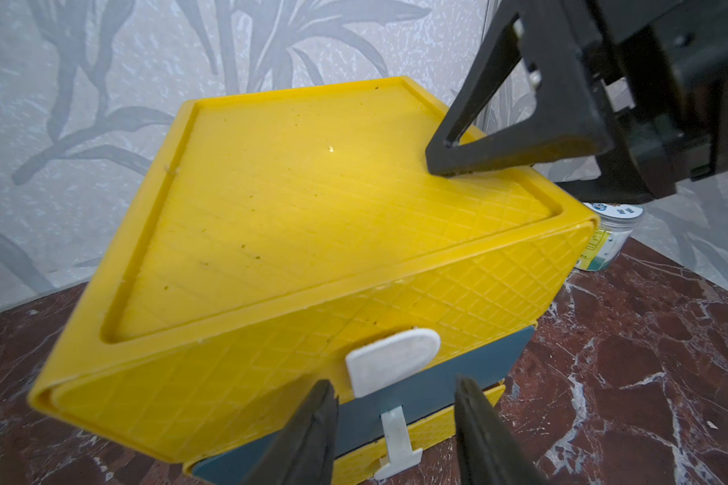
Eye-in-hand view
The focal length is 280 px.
Prompt: Report the horizontal and vertical correction that brings the gripper in line with the yellow case seen at (x=294, y=245).
Response: left 3.9 cm, up 3.5 cm

Prompt: quick check: the small labelled jar seen at (x=621, y=217) left or right of the tool tip
Response: right

Prompt: how far forward must the claw go to be level with the yellow case seen at (x=294, y=245)
Response: around 3.4 cm

